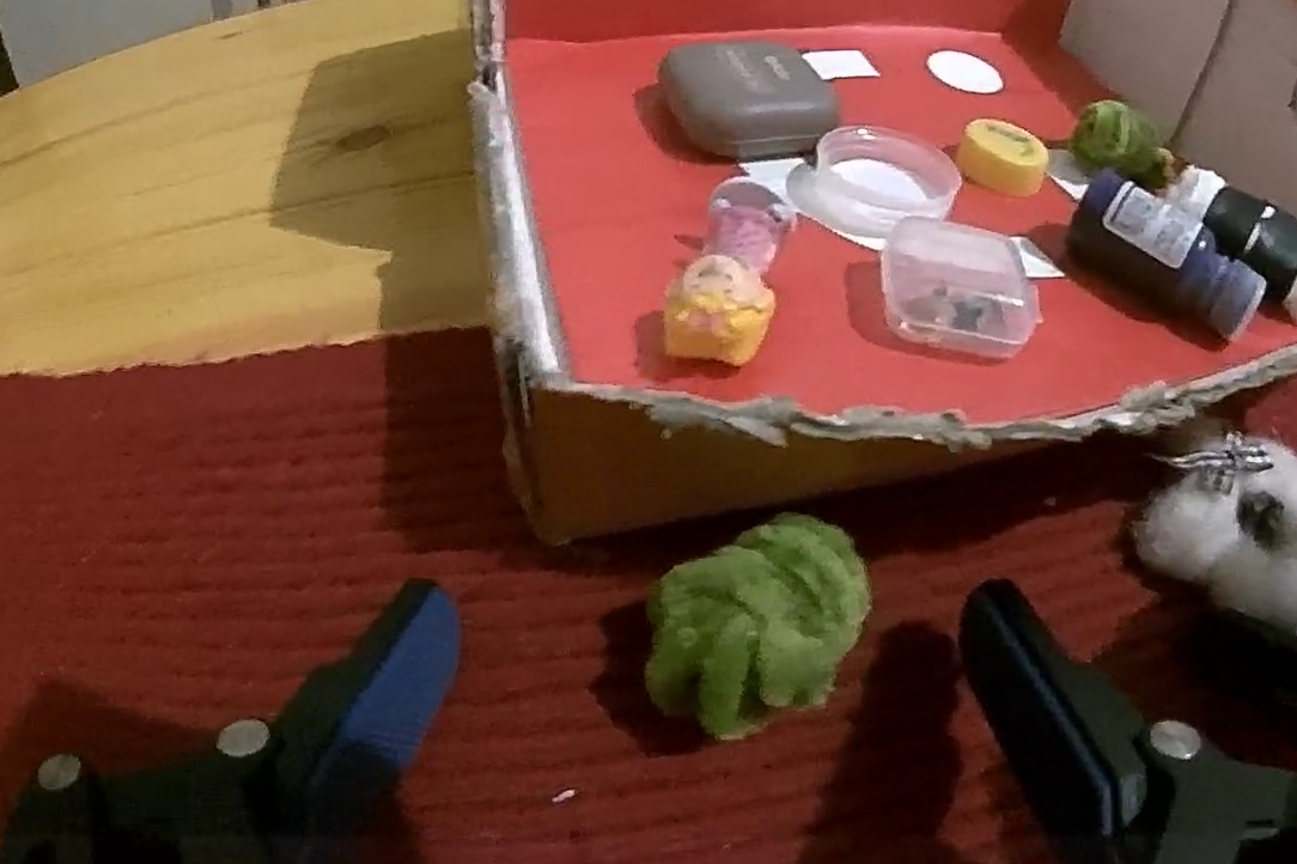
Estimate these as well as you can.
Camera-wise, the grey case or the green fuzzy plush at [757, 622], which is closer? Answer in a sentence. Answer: Between the green fuzzy plush at [757, 622] and the grey case, the nearer to the camera turns out to be the green fuzzy plush.
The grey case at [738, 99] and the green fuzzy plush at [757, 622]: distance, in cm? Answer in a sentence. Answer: The real-world distance between the grey case at [738, 99] and the green fuzzy plush at [757, 622] is approximately 15.1 cm.
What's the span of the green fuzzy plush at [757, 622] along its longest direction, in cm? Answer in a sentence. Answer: The actual length of the green fuzzy plush at [757, 622] is close to 3.6 cm.
